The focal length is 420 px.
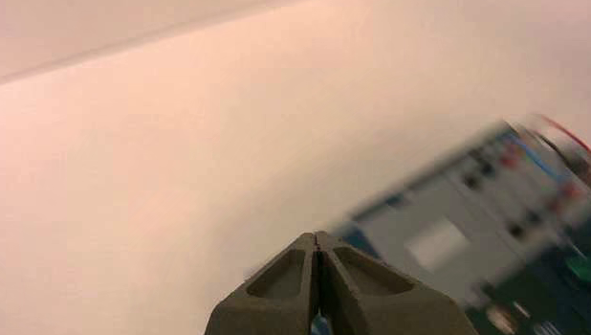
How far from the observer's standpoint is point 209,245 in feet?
1.40

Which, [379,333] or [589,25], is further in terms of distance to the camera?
[589,25]

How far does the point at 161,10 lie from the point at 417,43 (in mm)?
354

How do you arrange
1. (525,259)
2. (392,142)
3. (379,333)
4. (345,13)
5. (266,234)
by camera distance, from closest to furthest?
1. (379,333)
2. (525,259)
3. (266,234)
4. (392,142)
5. (345,13)

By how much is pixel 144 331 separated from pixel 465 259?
11.55 inches

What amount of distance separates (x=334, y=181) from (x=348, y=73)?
0.551ft

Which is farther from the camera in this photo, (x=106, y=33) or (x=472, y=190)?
(x=106, y=33)

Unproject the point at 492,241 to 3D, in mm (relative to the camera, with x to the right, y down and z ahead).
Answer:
(165, 63, 349)

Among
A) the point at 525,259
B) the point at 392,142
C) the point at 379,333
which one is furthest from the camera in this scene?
the point at 392,142

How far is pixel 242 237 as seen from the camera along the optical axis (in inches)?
17.02

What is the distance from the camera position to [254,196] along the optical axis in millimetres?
457

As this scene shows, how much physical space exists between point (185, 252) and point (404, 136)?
0.951 ft

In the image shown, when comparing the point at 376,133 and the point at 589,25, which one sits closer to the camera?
the point at 376,133

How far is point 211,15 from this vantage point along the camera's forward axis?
0.58 m

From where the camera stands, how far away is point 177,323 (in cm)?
38.6

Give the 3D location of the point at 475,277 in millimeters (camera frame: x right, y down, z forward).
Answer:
(145, 89, 333)

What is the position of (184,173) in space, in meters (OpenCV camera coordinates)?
(-0.126, 0.007, 0.466)

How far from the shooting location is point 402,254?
34.0 cm

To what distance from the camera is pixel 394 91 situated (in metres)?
0.55

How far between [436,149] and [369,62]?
15.6cm

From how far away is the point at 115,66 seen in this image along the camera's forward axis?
537 millimetres

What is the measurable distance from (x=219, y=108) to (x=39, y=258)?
0.837ft

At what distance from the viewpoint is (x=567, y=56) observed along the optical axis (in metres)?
0.60
